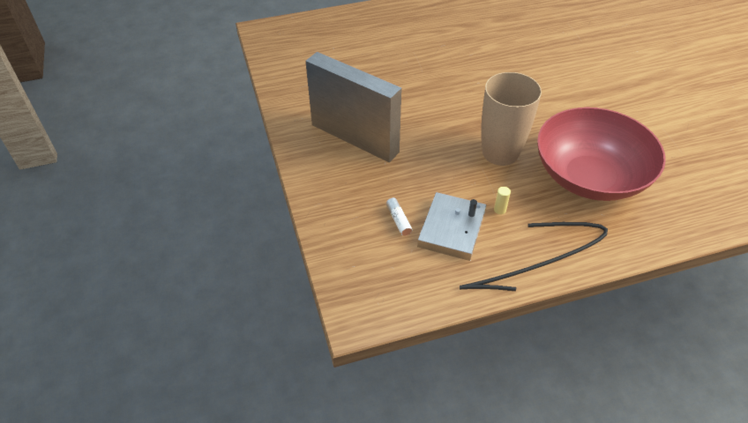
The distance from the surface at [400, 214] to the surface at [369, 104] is 18 cm.
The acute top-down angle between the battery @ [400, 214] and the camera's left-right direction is 70°.
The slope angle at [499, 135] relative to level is 86°.
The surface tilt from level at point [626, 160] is 34°.
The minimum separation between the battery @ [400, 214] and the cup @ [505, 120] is 18 cm.
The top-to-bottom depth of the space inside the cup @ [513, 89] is 13 cm.
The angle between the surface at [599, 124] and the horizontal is 58°.
